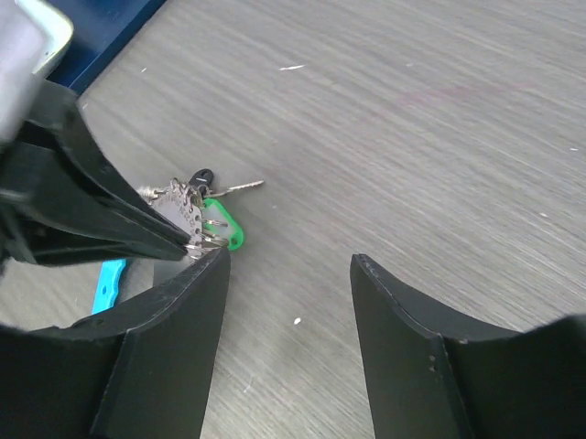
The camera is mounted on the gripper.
Query: Suppose the small silver key at <222, 191> got nudged directly toward the blue segment at <106, 292>. Would it move to the right or left in the image?
Result: left
Query: If the wrist camera were remounted upside down, on which side of the gripper would the small silver key at <222, 191> show up in its photos, right or left?
Result: right
Query: In the camera image, with column numbers increasing rightward, does the blue segment at <106, 292> have a smaller or larger column number than the gripper?
Result: smaller
